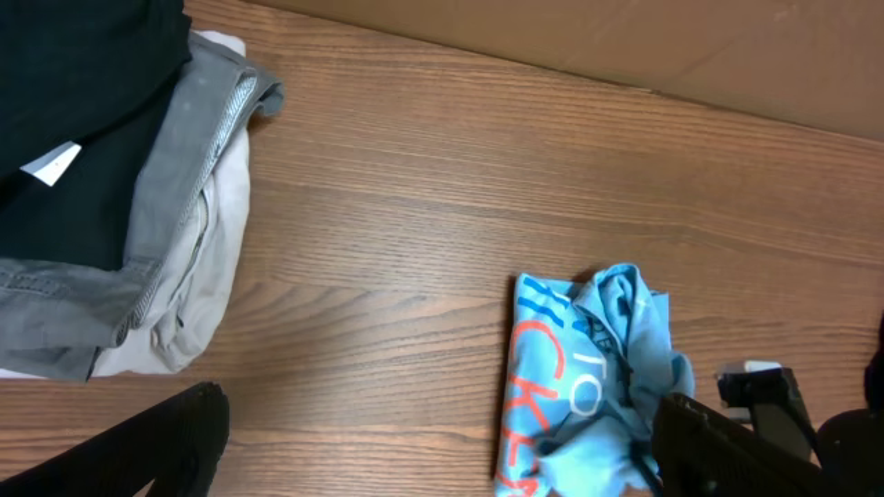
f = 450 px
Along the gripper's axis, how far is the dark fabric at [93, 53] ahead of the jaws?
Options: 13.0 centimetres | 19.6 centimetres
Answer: 19.6 centimetres
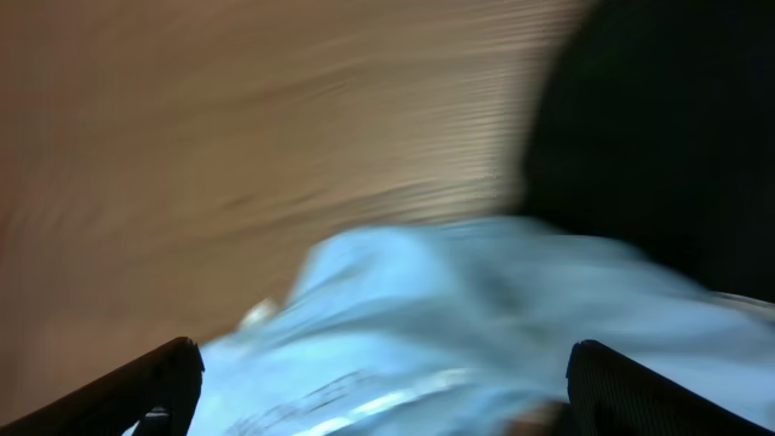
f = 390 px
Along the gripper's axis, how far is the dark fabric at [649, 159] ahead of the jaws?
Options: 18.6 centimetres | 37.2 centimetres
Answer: 18.6 centimetres
